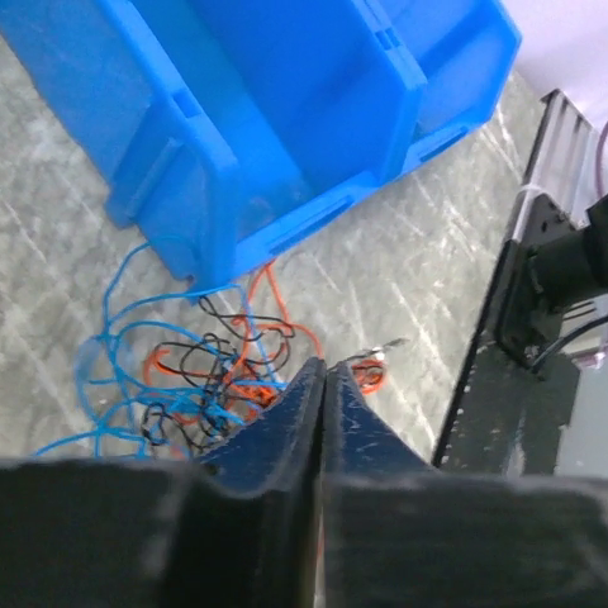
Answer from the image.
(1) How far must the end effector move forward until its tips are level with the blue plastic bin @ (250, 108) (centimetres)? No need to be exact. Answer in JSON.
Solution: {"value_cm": 26}
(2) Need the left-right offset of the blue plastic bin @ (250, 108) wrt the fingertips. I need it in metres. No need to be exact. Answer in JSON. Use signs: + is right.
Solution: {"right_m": -0.07}
